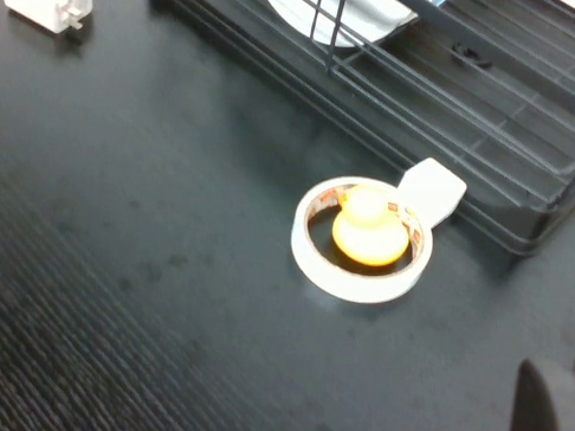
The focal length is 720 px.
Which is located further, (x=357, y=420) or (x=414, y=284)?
(x=414, y=284)

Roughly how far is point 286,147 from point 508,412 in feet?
0.799

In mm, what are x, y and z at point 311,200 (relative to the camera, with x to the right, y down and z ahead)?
(17, -10, 489)

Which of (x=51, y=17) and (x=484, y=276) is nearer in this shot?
(x=484, y=276)

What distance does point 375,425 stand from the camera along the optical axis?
16.33 inches

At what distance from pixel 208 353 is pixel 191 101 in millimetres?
219

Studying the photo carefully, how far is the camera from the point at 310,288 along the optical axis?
0.468 meters

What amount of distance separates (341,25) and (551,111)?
199 mm

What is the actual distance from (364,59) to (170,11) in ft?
0.571

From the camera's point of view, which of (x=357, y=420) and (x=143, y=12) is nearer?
(x=357, y=420)

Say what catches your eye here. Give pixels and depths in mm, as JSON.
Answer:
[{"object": "rack", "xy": [522, 74], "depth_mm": 446}]

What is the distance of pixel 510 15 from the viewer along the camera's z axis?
70.9 cm

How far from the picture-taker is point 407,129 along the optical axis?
0.567m

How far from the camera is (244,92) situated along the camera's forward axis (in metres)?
0.576

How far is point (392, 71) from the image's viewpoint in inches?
23.90

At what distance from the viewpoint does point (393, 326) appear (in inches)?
18.10

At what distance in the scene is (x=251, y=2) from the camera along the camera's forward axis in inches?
24.90

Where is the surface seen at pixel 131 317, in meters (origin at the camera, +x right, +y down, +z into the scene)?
(-0.094, 0.062, 0.433)
